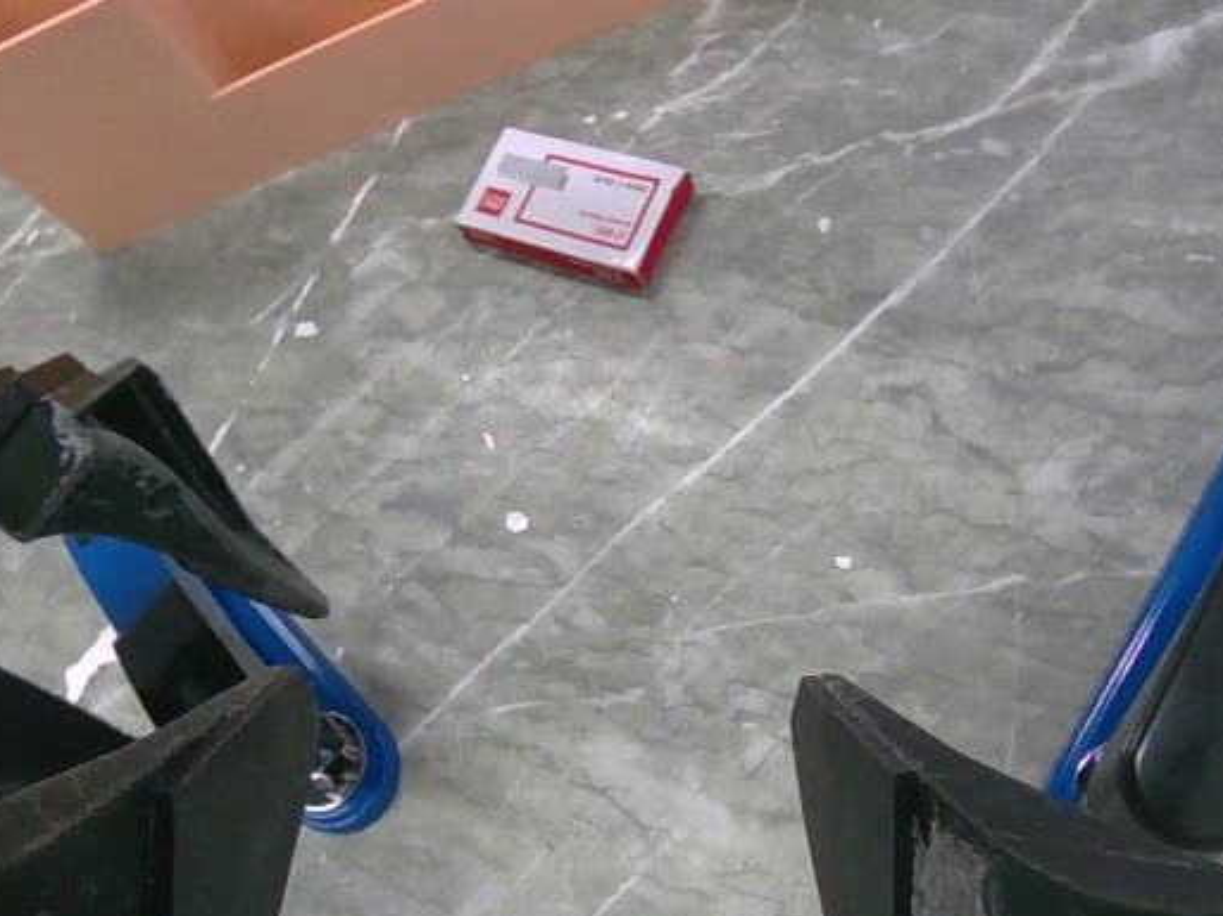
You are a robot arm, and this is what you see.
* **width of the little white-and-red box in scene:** 42 mm
